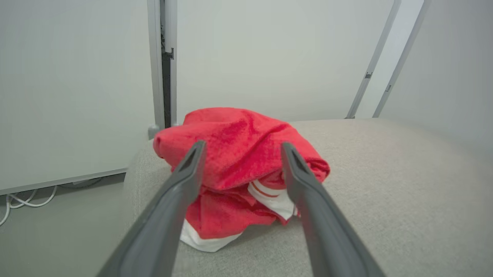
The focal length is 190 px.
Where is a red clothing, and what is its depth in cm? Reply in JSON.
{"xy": [238, 126], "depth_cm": 18.9}
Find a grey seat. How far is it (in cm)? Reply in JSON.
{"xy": [384, 172], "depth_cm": 36.7}
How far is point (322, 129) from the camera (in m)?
0.521
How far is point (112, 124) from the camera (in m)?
0.600
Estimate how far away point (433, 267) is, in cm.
20.7
